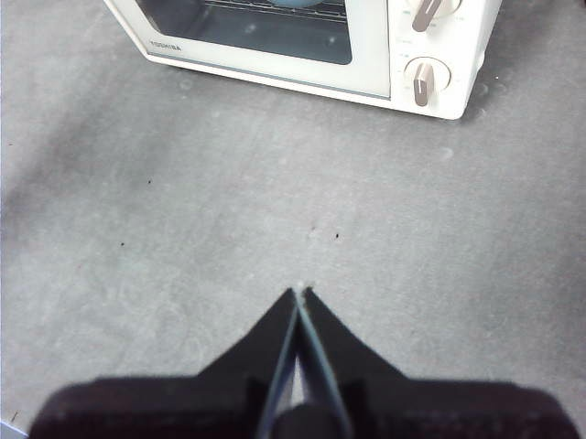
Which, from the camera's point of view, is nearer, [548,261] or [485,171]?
[548,261]

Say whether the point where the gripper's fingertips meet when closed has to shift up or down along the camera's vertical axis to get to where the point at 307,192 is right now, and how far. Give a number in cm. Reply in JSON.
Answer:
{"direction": "up", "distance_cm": 5.1}

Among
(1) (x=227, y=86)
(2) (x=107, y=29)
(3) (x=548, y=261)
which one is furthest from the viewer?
(2) (x=107, y=29)

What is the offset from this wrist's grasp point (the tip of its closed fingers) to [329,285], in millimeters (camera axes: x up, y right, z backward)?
(-34, 26, -231)

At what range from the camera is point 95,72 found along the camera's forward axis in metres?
0.549

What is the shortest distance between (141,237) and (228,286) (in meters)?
0.115

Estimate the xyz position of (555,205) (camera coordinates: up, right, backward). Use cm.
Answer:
(1.1, 21.6, -35.1)

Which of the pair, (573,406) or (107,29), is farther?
(107,29)

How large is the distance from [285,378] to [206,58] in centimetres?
42.4

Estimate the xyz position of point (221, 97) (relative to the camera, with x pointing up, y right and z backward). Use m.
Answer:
(0.142, -0.093, -0.487)

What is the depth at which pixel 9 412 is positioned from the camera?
0.375 metres

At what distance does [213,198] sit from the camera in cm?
42.9

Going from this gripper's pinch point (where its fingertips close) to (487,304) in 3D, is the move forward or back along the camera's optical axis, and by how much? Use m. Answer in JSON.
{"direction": "forward", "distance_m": 0.197}

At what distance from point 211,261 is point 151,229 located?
81 millimetres

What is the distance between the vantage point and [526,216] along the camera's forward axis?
0.352 m

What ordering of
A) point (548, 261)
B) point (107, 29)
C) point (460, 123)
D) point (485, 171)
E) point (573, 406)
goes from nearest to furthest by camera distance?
1. point (573, 406)
2. point (548, 261)
3. point (485, 171)
4. point (460, 123)
5. point (107, 29)

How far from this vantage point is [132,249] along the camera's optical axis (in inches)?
16.65

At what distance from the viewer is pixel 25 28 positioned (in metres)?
0.628

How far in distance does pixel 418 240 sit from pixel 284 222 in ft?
0.414

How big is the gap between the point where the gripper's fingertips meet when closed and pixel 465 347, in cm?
23.9

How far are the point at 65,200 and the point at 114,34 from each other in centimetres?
25.9

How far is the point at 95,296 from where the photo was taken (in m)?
0.408

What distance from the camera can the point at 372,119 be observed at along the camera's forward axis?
42.8 cm

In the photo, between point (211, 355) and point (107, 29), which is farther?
point (107, 29)

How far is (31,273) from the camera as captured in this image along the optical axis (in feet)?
1.431

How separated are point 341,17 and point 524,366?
0.994 ft

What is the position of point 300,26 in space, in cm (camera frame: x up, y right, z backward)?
(17.5, 0.0, -37.8)
